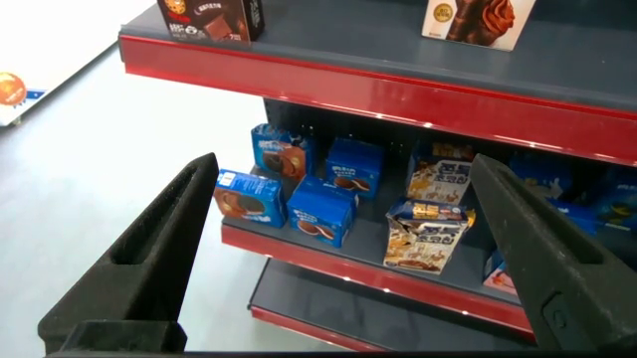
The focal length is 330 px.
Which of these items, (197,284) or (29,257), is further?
(29,257)

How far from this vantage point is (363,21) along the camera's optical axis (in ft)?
1.122

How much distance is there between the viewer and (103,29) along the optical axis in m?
2.280

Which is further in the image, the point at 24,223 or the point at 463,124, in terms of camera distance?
the point at 24,223

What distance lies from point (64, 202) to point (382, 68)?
173.7 cm

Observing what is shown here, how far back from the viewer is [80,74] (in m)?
2.032

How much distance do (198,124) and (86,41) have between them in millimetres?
1246

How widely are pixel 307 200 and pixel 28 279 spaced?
54.51 inches

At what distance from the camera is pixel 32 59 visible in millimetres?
1913

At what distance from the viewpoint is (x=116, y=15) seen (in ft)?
7.717

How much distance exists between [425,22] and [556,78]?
0.124m

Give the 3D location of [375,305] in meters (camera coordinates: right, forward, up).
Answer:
(0.166, 0.955, -0.364)

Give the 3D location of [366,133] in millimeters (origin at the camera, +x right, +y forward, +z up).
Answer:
(106, 726, 110)

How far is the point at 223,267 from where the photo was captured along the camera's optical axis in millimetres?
1226

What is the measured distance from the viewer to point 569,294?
0.077 metres

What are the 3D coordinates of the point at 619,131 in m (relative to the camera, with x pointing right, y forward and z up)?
(0.236, 0.253, 0.040)

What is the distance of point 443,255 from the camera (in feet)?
1.766

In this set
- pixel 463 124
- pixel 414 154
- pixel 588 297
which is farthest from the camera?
pixel 414 154

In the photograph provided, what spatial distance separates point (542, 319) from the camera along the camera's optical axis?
0.286 ft

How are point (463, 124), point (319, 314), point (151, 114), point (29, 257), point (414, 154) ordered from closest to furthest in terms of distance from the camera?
point (463, 124), point (414, 154), point (319, 314), point (29, 257), point (151, 114)

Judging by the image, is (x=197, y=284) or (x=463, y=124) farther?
(x=197, y=284)

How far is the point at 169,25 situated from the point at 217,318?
1.037 m

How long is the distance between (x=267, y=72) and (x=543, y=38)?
271 mm
